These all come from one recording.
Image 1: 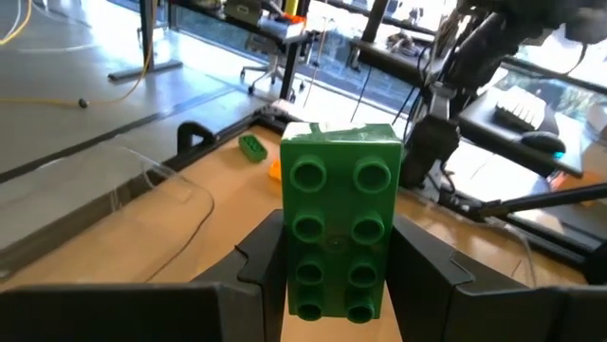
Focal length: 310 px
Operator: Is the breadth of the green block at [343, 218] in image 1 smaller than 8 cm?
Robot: Yes
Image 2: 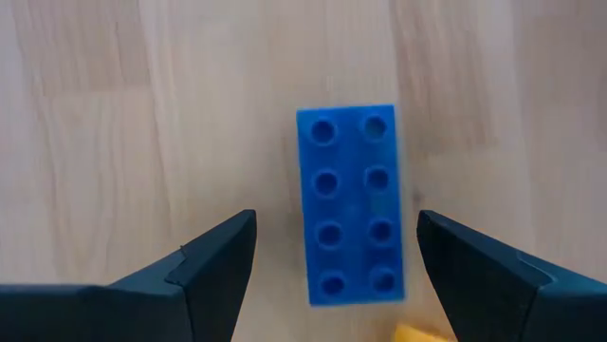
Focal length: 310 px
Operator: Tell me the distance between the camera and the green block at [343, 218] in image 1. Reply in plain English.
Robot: Relative to the camera, the green block at [343, 218] in image 1 sits at a depth of 8.8 cm.
